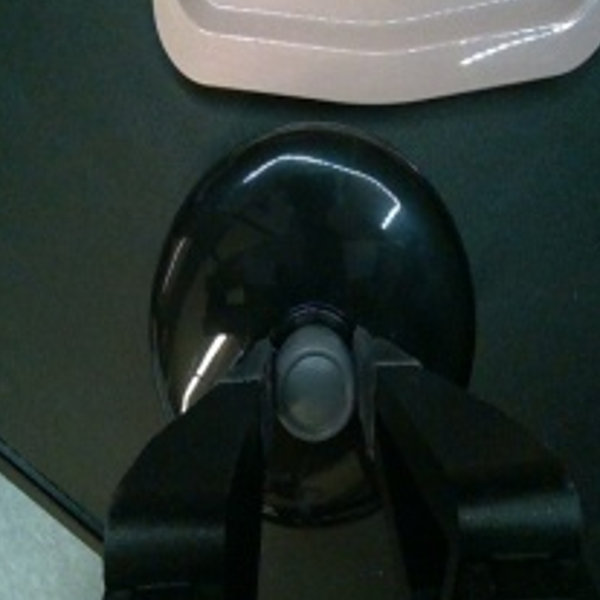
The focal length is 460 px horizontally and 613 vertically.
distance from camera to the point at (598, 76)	17 cm
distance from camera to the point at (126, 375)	20 cm
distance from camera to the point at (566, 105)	17 cm
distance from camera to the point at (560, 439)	20 cm
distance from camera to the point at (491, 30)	16 cm
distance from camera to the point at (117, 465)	21 cm
